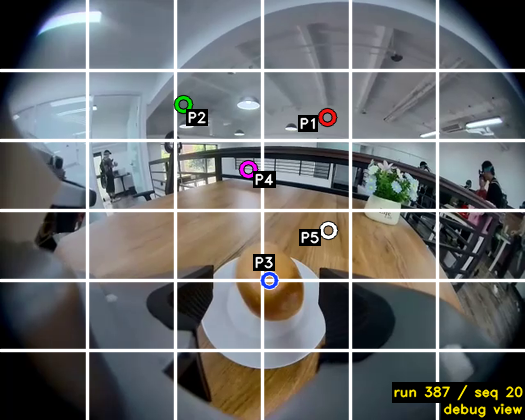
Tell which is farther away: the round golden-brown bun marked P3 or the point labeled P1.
the point labeled P1
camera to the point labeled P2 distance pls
3379 millimeters
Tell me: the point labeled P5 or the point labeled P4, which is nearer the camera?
the point labeled P5
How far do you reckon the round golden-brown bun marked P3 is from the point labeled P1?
5963 millimeters
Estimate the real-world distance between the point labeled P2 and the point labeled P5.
5947 millimeters
